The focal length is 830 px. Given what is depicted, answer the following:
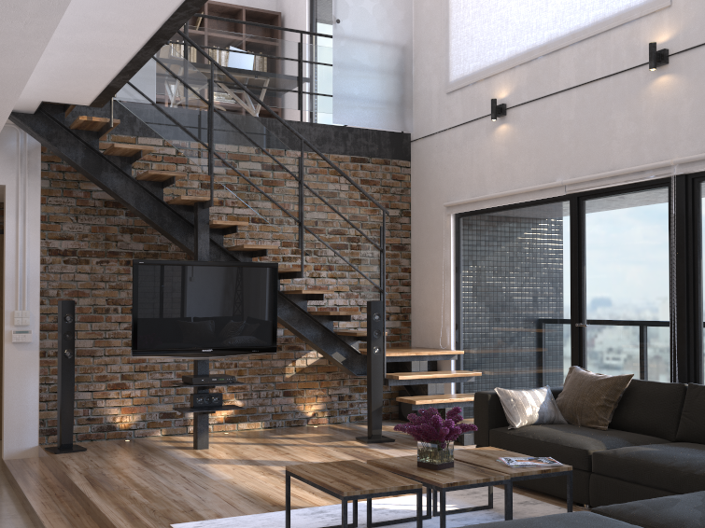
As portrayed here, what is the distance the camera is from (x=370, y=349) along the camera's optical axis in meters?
7.09

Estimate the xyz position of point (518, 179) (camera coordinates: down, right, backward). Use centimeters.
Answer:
(-72, 141, -715)

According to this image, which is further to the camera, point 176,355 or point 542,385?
point 542,385

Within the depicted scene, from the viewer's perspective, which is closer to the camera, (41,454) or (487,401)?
(487,401)

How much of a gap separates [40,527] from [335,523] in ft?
5.91

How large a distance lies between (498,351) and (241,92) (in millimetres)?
3399

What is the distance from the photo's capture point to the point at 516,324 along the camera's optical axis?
7.22 meters

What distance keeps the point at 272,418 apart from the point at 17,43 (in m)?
5.07

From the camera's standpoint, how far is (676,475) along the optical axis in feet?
13.7

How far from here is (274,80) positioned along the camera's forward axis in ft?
26.4

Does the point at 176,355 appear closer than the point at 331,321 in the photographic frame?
Yes

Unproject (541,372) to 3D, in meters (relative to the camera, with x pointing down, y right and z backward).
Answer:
(0.91, 1.57, -6.94)

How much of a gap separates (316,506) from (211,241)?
9.76ft

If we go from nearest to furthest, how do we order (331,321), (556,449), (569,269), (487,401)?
(556,449) → (487,401) → (569,269) → (331,321)

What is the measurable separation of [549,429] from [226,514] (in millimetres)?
2082

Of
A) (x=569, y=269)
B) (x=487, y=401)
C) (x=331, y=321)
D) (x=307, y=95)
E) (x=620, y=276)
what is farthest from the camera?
(x=307, y=95)

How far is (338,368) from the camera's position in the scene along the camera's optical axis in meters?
8.13

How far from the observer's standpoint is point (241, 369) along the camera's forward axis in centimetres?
764

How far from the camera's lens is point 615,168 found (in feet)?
20.3

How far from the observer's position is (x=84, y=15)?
4.27 m

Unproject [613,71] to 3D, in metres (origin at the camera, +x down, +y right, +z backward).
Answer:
(-1.42, 1.92, -6.26)

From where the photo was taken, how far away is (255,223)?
25.5 feet

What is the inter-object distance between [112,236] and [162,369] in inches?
49.5
